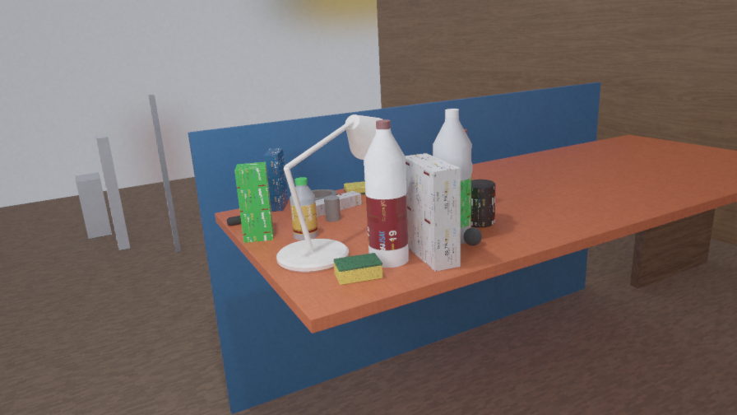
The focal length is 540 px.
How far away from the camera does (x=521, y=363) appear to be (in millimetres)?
2222

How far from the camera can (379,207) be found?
1.129m

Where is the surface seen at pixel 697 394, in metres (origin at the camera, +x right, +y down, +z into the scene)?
(1.211, 0.687, 1.986)

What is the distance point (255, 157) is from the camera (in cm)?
181.1

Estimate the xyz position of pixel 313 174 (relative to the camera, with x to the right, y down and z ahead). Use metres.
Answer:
(-0.196, -0.119, 1.927)

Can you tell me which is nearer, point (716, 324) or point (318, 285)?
point (318, 285)

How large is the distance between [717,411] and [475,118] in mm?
1375

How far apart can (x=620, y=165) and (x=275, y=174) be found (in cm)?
120.5

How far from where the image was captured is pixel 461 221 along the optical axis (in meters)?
1.261

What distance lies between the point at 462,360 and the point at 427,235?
128.9cm

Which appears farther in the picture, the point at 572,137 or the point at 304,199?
the point at 572,137

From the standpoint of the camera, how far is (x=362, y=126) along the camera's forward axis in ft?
4.262

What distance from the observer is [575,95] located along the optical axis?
8.020 feet

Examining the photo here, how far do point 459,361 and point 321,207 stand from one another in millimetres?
1101

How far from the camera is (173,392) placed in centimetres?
215.7

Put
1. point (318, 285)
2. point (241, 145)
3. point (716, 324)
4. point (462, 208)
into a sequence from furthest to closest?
point (716, 324) → point (241, 145) → point (462, 208) → point (318, 285)

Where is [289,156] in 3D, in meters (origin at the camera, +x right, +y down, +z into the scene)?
(-0.275, -0.178, 1.866)

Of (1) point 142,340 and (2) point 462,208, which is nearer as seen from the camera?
(2) point 462,208

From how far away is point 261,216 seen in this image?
1343 mm

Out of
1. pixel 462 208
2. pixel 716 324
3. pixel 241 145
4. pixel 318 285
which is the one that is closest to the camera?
pixel 318 285

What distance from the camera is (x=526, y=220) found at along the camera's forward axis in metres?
1.411

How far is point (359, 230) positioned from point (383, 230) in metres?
0.261

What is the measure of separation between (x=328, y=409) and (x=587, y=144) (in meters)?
1.495
